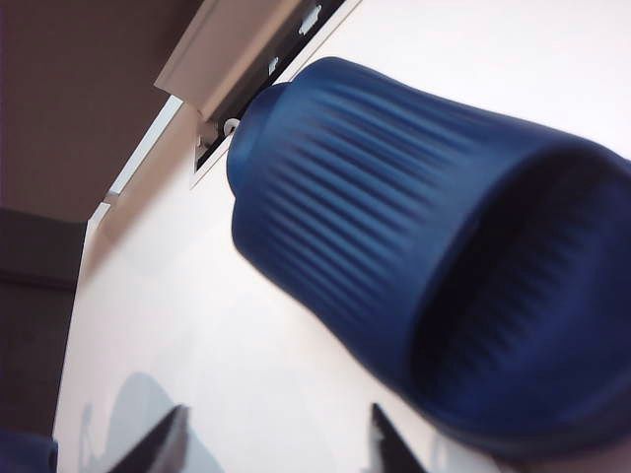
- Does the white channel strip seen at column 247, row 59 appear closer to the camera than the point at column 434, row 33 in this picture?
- No.
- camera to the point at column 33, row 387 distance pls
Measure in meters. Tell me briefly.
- I'd say 2.564 metres.
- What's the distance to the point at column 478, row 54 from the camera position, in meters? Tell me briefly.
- 0.213 metres.
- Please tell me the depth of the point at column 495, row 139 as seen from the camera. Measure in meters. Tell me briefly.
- I'd estimate 0.136 metres.
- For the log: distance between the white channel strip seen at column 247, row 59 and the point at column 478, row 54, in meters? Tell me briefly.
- roughly 0.294 metres
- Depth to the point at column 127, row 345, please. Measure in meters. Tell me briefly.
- I'd say 0.525 metres.
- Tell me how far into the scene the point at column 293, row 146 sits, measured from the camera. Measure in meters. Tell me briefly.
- That's 0.169 metres.
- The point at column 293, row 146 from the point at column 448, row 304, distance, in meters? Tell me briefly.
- Close to 0.081 metres.
